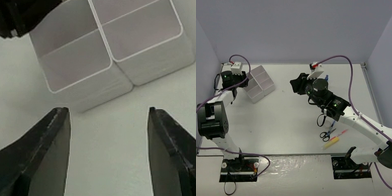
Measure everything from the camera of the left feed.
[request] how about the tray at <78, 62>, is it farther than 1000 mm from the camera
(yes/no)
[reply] no
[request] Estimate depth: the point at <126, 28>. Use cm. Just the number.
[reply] 51.3
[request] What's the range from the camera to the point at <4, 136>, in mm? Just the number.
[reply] 624
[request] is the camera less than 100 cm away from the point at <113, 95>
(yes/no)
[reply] yes
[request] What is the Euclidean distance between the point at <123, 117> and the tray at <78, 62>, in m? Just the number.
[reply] 0.098
